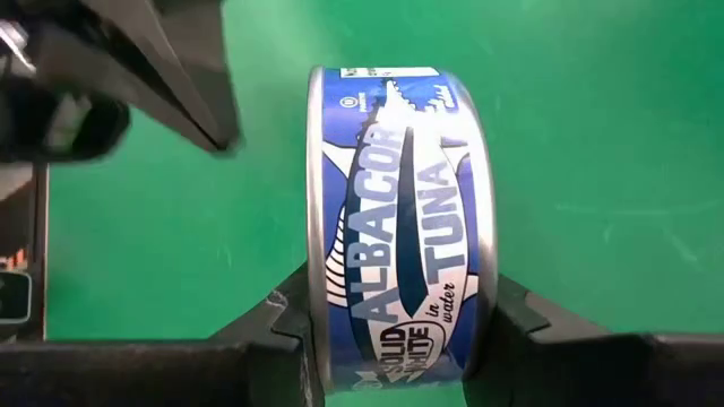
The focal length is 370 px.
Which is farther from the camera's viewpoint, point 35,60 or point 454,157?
point 35,60

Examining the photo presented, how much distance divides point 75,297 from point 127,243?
0.056 metres

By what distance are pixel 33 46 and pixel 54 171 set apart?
0.274 meters

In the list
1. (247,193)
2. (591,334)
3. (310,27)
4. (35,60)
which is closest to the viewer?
(591,334)

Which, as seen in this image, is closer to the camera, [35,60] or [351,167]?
[351,167]

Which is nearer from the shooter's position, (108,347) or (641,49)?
(108,347)

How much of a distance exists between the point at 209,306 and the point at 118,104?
0.421 ft

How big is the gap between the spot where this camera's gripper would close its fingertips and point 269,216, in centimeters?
14.6

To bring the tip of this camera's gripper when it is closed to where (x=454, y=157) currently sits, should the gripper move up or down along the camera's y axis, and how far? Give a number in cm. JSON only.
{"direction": "up", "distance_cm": 2.6}

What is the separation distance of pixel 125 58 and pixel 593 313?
22.0 cm

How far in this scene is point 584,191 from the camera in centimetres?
17.4

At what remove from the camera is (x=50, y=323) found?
0.899ft

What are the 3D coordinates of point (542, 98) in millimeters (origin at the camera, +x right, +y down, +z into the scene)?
(99, -56, 200)

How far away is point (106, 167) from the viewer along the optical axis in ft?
1.066

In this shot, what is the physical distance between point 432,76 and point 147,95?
0.119m

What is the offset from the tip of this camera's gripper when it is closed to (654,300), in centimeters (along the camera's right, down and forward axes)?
(11.0, 2.2, 4.0)

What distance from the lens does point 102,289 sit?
26.9 centimetres

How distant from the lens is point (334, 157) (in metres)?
0.066

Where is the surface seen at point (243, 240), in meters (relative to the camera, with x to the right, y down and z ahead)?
(-0.075, 0.025, 0.238)

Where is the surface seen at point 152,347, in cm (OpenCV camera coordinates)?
(-2.0, 1.4, 3.5)

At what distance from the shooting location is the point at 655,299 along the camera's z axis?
5.88 inches

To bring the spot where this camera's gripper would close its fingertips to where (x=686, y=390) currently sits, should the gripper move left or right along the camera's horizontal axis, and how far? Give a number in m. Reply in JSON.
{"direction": "right", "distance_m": 0.022}

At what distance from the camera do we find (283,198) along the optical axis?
239mm

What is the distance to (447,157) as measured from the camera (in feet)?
0.220

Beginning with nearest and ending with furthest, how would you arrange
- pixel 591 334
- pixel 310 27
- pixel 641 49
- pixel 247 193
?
pixel 591 334
pixel 641 49
pixel 247 193
pixel 310 27

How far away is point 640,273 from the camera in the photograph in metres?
0.154

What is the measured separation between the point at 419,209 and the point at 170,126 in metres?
0.122
